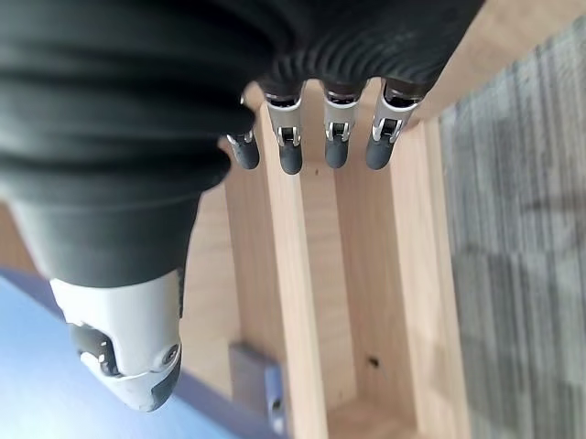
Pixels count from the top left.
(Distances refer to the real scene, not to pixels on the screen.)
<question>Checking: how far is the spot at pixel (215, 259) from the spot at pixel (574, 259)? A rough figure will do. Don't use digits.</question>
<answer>seventy-one centimetres</answer>
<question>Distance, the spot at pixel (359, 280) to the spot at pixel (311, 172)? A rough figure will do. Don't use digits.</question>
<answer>thirty-four centimetres</answer>
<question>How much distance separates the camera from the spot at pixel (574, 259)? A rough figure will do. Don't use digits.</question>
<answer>fifty-two centimetres</answer>
